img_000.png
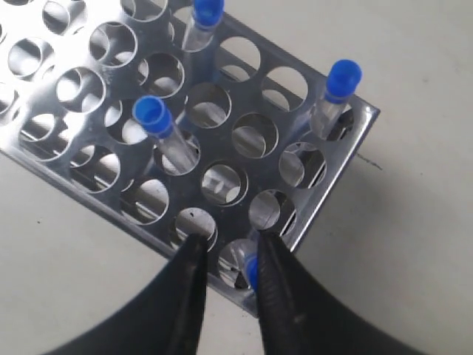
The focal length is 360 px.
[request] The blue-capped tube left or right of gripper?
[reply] right
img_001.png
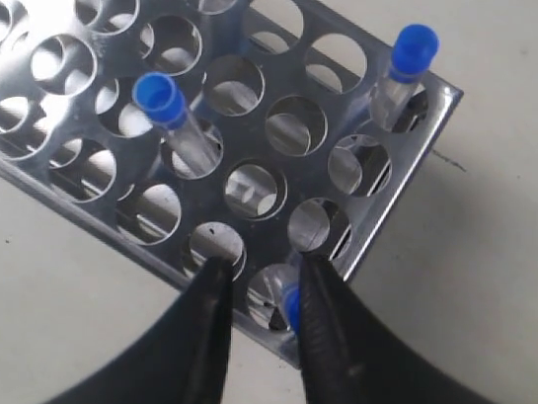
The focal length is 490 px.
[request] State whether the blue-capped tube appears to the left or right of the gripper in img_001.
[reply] right
